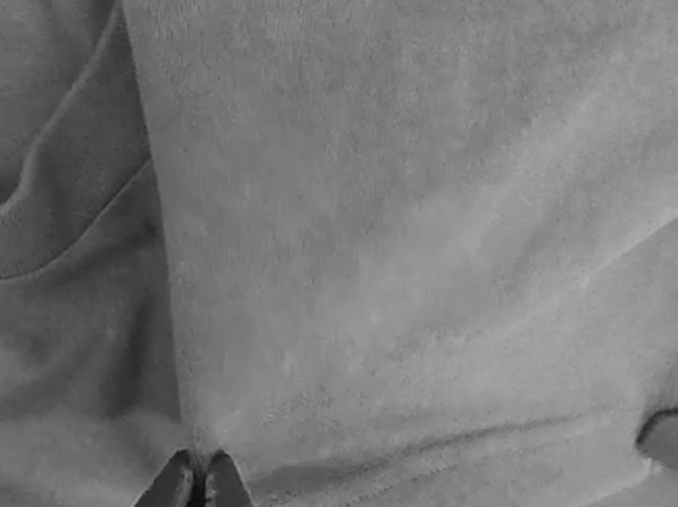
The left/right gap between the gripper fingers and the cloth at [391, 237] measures 4 centimeters right.
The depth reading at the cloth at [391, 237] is 18 centimeters.
